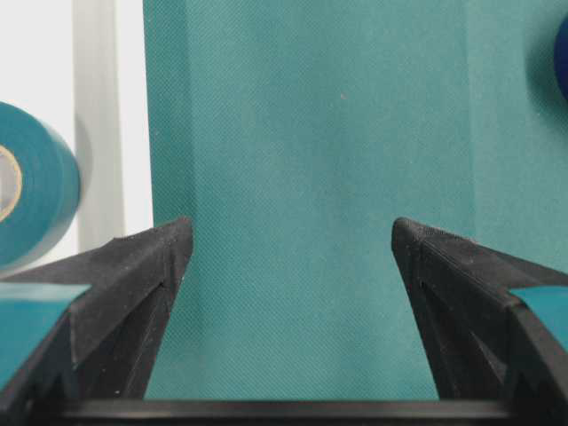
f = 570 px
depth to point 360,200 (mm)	244
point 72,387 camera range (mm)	94
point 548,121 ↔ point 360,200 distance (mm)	90
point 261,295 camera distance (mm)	240
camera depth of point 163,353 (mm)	238
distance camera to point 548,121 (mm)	248
